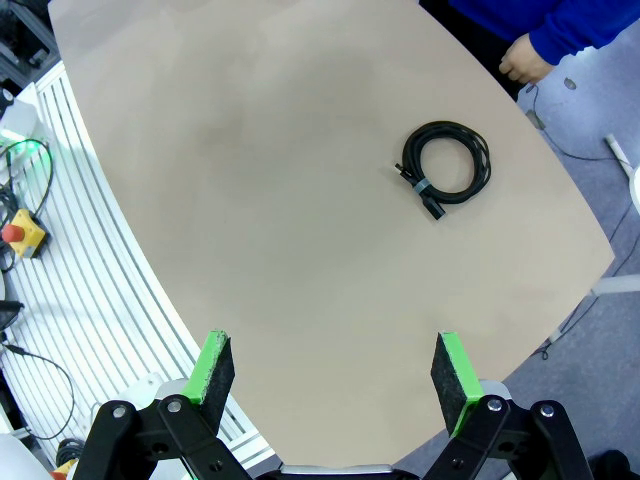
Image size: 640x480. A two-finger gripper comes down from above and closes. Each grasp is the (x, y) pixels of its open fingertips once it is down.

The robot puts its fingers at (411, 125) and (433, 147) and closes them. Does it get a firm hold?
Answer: Yes

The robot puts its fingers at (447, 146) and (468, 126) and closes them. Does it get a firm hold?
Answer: Yes

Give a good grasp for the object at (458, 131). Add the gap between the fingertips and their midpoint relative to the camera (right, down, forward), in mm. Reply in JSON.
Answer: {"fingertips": [[405, 129], [430, 151]], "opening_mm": 47, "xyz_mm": [135, -152, 481]}

